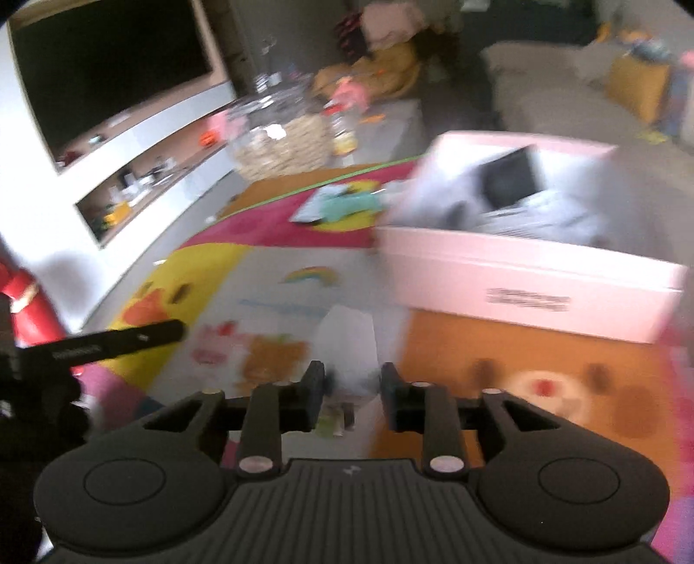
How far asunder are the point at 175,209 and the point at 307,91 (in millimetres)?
1691

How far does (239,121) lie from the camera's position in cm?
68.1

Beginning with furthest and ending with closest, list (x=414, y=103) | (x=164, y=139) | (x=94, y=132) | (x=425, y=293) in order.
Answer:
(x=164, y=139) → (x=94, y=132) → (x=414, y=103) → (x=425, y=293)

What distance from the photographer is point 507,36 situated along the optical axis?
4.481ft

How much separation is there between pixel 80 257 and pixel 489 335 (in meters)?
1.989

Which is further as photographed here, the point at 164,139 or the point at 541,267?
the point at 164,139

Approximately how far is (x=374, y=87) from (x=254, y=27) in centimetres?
195.3

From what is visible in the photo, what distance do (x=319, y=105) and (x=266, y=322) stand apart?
700 millimetres

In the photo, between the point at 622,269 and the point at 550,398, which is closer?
the point at 622,269

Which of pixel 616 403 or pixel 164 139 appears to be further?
pixel 164 139

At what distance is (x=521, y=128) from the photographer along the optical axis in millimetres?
946

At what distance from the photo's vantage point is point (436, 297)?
218 millimetres

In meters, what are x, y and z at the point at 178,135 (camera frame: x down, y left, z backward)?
(-1.293, 1.410, -2.141)

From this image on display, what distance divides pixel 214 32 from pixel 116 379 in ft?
10.214

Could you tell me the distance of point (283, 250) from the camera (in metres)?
0.335

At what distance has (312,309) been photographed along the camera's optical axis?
262 millimetres

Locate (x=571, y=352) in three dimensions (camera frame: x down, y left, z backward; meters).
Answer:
(0.038, -0.143, -0.175)

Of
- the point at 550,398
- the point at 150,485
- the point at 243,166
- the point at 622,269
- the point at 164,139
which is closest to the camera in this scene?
the point at 150,485

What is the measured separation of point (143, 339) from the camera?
0.186m

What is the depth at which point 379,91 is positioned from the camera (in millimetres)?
1751

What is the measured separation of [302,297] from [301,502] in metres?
0.235

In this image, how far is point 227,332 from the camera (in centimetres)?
26.6

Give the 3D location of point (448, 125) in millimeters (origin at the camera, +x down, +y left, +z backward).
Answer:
(-1175, -672, -1973)
